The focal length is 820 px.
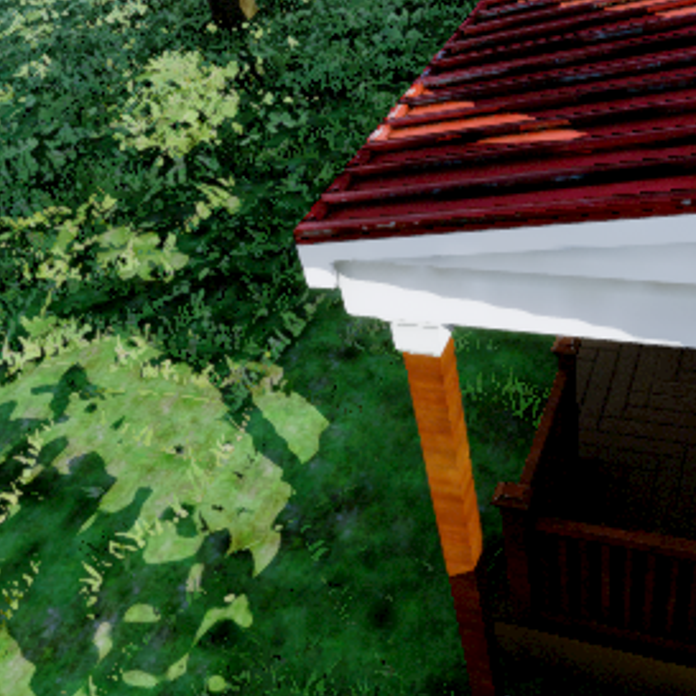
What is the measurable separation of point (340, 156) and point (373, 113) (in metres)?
1.23

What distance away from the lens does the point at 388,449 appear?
20.4ft

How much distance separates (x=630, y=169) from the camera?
2.15 meters

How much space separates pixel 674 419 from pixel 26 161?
32.4 ft

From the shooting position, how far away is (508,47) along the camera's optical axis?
3214mm

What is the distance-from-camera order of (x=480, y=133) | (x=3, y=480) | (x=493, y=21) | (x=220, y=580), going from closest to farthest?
(x=480, y=133) → (x=493, y=21) → (x=220, y=580) → (x=3, y=480)

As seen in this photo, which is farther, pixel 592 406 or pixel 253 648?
pixel 592 406

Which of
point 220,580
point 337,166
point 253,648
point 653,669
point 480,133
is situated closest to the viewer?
point 480,133

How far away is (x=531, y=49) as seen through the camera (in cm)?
314

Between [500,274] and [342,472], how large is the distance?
3.99m

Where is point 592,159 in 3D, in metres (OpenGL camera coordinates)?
(0.69, 0.52, -2.31)

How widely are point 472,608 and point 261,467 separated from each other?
3.00 metres

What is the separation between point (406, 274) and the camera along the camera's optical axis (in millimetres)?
2470

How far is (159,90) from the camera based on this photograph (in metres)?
13.5

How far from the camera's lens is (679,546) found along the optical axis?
3.56 meters

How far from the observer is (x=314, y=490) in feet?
19.8

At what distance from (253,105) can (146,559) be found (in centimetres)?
799

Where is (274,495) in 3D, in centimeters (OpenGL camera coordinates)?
(-54, -112, -608)

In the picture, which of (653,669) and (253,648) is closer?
(653,669)

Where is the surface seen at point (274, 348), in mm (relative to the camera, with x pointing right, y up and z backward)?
(-653, -22, -7393)

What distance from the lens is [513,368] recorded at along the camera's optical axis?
21.8 feet

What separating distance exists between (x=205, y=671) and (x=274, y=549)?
0.97 metres
